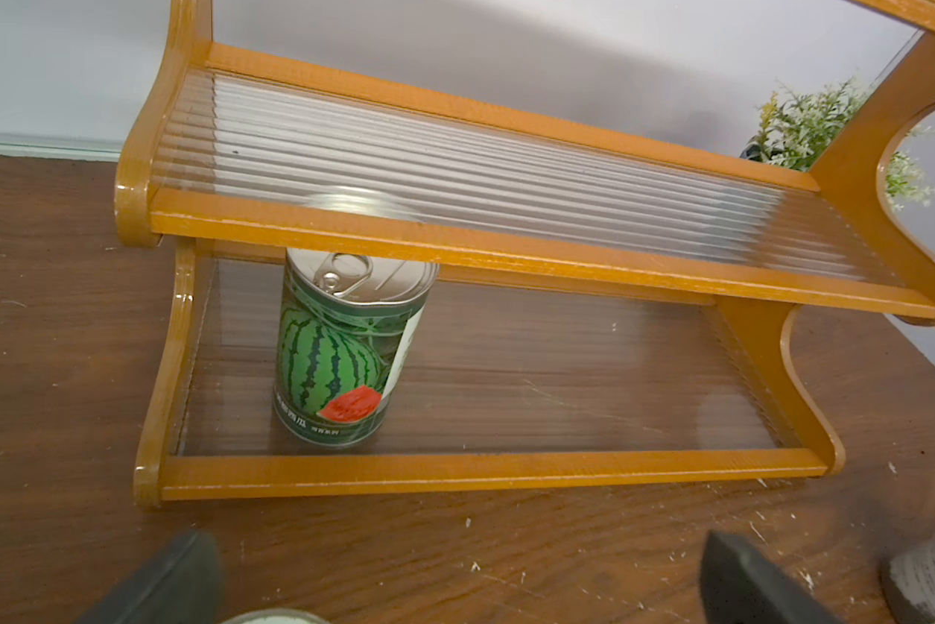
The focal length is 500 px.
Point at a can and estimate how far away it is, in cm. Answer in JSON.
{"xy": [331, 367], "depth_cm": 24.9}
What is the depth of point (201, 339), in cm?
32.3
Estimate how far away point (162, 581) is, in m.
0.078
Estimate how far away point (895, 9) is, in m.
0.223
